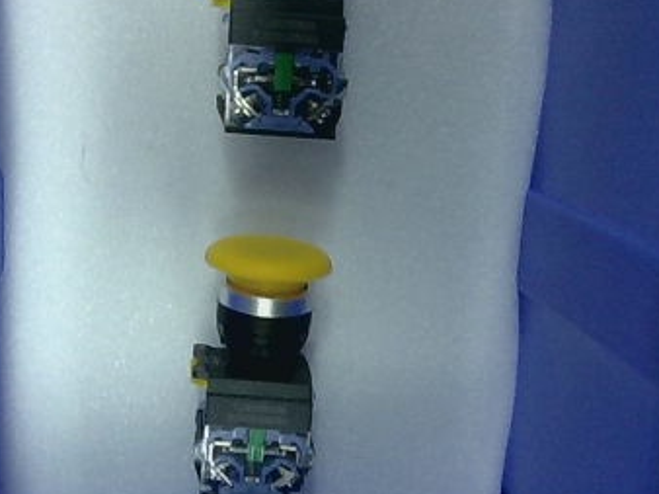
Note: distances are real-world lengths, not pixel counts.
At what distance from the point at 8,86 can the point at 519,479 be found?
20.5 cm

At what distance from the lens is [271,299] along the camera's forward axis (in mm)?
264

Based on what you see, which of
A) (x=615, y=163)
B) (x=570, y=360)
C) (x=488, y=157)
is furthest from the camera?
(x=488, y=157)

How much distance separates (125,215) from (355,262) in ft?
0.25

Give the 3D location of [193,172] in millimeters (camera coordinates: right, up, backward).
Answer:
(-43, 24, -285)

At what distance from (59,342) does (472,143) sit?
0.15 m

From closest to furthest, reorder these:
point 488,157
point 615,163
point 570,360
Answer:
point 615,163, point 570,360, point 488,157

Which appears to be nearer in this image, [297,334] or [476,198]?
[297,334]

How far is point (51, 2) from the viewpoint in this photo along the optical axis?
0.27 metres

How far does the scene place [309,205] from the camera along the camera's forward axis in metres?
0.29

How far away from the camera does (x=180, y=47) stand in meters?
0.28

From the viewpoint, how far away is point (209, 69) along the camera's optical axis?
0.914 feet

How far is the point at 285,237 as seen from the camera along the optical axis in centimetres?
29.1

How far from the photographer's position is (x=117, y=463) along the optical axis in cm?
30.1

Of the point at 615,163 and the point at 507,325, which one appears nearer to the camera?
the point at 615,163

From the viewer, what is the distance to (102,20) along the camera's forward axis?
27.3cm

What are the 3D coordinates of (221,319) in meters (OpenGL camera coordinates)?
(-0.033, -0.022, -0.270)

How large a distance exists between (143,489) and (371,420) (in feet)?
0.27

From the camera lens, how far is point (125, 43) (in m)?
0.28

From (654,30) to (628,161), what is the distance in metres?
0.03

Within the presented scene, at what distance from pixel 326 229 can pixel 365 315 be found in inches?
1.24

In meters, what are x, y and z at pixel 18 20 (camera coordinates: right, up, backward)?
(-0.095, 0.069, -0.270)

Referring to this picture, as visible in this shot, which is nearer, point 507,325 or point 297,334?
point 297,334
